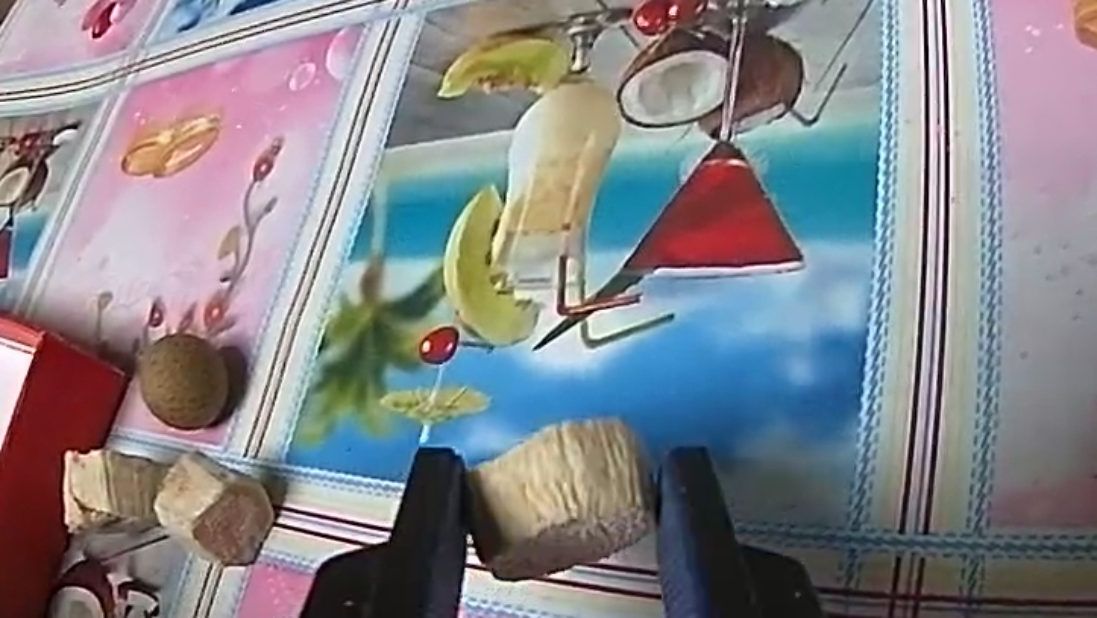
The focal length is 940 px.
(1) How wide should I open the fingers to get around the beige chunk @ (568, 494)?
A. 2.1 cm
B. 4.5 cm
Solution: A
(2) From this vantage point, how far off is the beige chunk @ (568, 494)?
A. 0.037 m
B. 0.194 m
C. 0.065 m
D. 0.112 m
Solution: D
